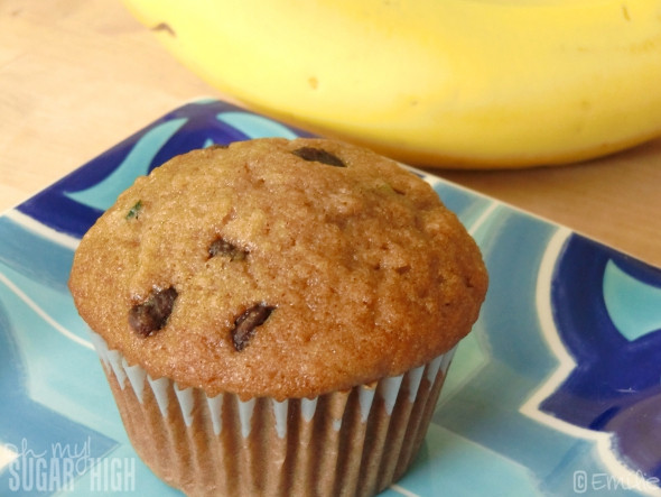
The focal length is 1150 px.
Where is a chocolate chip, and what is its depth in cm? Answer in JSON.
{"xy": [318, 156], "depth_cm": 21.3}
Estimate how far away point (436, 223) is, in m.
0.20
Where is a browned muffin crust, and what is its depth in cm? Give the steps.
Position in the image: (278, 269)
Edge pixels: (73, 273), (483, 269)
Size in pixels = sqrt((483 - 73)**2 + (273 - 269)**2) = 410 px
Real size ~ 6.9 cm
Distance from the camera = focal length * real size / size in pixels = 1150 * 6.9 / 410 = 19.4 cm
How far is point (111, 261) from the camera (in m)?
0.20
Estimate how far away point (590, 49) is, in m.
0.26
